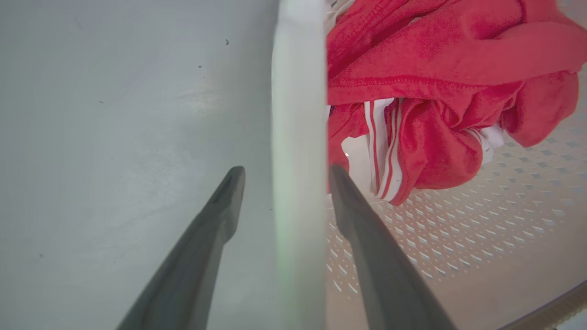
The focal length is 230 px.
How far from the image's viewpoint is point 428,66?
16.9cm

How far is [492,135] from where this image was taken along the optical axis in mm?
212

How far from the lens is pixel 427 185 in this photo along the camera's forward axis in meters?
0.234

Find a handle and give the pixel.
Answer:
[298, 114]

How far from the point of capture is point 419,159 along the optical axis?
21.4 centimetres

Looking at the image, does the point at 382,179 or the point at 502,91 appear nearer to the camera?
the point at 502,91

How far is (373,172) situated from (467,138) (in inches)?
3.53

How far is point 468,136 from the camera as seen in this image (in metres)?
0.203

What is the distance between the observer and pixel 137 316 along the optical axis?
1.96 inches

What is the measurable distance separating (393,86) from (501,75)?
7.7cm

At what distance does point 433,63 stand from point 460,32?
0.094 ft

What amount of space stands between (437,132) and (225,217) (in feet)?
0.639

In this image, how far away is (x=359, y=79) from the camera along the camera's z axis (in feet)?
0.584

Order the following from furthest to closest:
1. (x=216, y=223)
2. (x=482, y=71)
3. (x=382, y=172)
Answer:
(x=382, y=172) → (x=482, y=71) → (x=216, y=223)

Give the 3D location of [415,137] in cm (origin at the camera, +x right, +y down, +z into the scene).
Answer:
(11.1, -1.8, 20.4)

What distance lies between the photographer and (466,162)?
0.204 meters

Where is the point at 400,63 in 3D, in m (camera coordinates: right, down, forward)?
(0.082, -0.072, 0.171)

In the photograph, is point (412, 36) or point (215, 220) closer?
point (215, 220)
